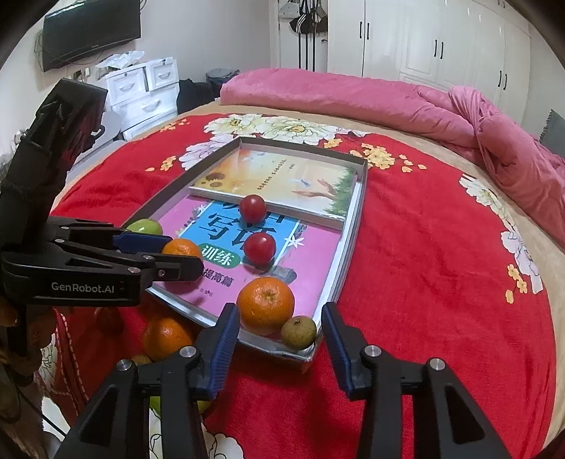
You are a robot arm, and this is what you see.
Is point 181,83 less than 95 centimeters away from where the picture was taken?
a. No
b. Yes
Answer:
a
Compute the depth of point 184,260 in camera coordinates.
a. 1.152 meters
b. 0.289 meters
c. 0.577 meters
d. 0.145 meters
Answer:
d
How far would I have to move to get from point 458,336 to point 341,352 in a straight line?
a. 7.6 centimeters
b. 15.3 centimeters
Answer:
b
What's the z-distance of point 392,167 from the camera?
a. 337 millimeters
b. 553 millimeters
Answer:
a
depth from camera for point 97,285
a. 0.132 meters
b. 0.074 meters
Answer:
b
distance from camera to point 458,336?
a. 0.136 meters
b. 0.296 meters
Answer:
a
